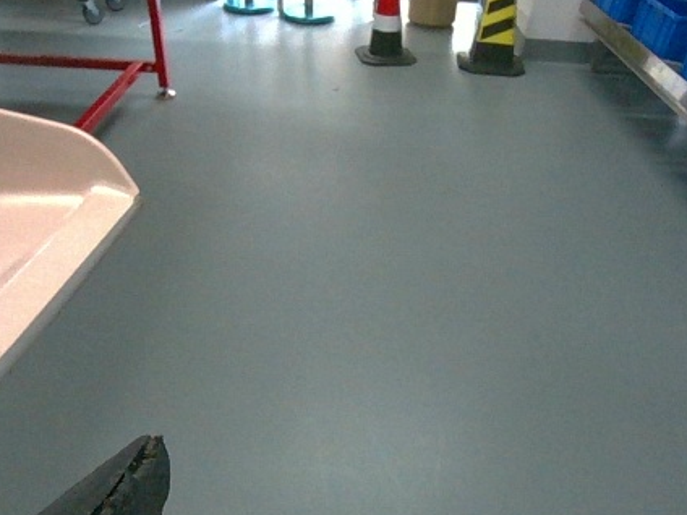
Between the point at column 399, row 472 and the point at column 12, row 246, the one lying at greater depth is the point at column 399, row 472.
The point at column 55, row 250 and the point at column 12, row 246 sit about 1 in from each other.
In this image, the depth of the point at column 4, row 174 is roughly 12 in.
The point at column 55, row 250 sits 10 in from the camera.
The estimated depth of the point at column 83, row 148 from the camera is 12 in.
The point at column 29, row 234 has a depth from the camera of 11 in.
